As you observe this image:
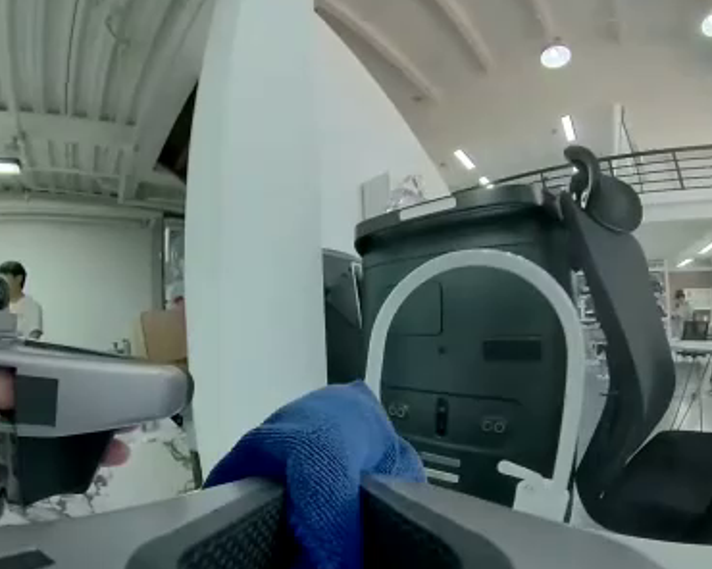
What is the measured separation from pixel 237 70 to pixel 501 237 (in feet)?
2.079

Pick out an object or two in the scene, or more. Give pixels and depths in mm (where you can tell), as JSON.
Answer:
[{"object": "towel", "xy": [310, 481], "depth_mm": 81}, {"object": "black office chair", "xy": [693, 452]}]

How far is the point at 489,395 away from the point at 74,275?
397.7 centimetres

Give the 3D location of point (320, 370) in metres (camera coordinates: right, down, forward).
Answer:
(-0.076, 0.184, 0.603)

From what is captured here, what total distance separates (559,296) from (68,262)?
409.3 cm

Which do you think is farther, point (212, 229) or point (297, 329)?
point (297, 329)

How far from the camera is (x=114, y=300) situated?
9.035 feet

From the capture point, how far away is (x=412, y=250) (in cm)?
69.4

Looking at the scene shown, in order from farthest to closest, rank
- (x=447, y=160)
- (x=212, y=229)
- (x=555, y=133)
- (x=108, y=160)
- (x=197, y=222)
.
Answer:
(x=447, y=160) → (x=555, y=133) → (x=108, y=160) → (x=197, y=222) → (x=212, y=229)

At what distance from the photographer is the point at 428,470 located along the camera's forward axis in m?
0.592

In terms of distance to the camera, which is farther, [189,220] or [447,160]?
[447,160]

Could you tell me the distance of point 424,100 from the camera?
578.3cm

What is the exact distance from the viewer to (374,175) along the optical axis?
225.9 centimetres

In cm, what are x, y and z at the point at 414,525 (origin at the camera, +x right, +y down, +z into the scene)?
(1.7, 6.4, 6.2)

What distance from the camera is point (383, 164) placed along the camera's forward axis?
2409 millimetres

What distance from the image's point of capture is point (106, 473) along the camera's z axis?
41.2 centimetres

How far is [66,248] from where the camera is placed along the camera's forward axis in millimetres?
2444

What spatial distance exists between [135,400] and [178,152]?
289.3 cm
